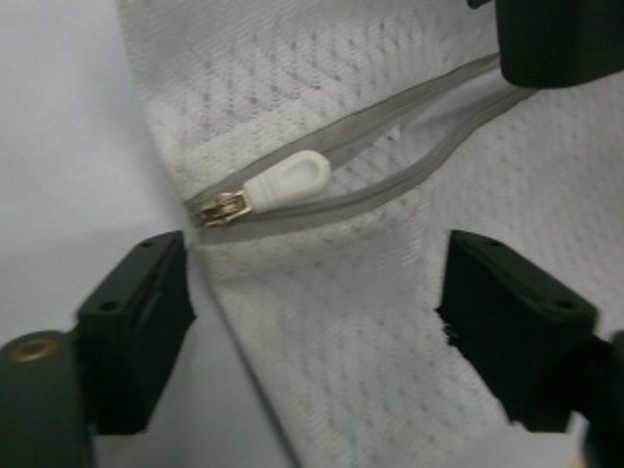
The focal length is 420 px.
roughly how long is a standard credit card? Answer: about 8.5 cm
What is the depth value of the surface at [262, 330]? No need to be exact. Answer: 12 centimetres
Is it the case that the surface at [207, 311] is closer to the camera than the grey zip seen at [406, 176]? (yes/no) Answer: yes
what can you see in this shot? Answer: a pale mesh-like fabric item with a partly open zip, dark gripper parts around the edges, and a plain light surface underneath.
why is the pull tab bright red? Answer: it isn't, it's white
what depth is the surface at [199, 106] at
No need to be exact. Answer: 12 centimetres
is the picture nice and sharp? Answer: not really, it's a bit soft and grainy, especially toward the edges.
